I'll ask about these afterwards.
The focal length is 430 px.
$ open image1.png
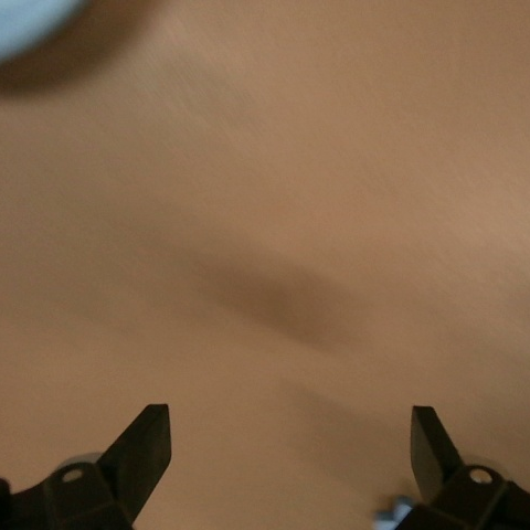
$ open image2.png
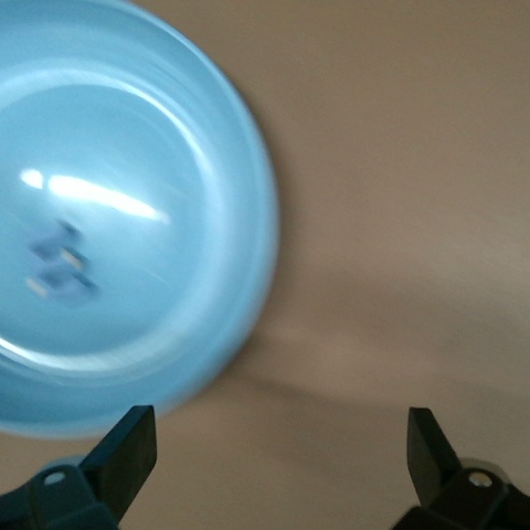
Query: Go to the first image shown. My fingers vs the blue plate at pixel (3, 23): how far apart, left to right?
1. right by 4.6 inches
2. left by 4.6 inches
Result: 2
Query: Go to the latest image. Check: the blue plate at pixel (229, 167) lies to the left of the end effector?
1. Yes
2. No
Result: 1
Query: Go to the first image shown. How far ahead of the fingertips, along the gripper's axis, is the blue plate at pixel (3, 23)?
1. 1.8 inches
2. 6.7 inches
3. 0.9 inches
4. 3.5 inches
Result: 3
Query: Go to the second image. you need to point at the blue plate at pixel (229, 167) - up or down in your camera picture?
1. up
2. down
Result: 1
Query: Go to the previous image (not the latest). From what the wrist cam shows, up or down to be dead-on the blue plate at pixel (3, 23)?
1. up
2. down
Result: 1
